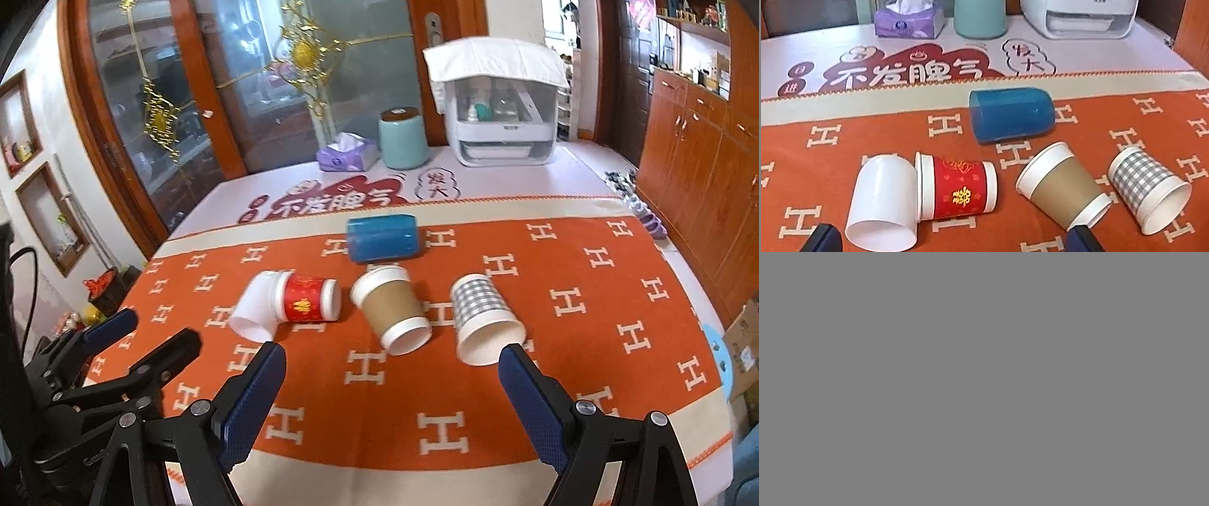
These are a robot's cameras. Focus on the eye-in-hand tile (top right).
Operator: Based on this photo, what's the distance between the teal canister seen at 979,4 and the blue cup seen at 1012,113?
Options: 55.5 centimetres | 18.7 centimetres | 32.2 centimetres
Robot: 32.2 centimetres
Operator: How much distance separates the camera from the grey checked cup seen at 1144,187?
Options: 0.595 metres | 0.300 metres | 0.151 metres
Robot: 0.300 metres
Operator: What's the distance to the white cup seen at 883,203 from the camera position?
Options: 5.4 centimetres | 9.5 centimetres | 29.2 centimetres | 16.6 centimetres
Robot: 29.2 centimetres
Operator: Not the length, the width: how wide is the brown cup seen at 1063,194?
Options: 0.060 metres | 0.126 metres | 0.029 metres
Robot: 0.060 metres
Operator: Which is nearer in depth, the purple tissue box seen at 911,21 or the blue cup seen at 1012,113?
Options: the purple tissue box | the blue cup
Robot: the blue cup
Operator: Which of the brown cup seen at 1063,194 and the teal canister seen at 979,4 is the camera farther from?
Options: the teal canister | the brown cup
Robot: the teal canister
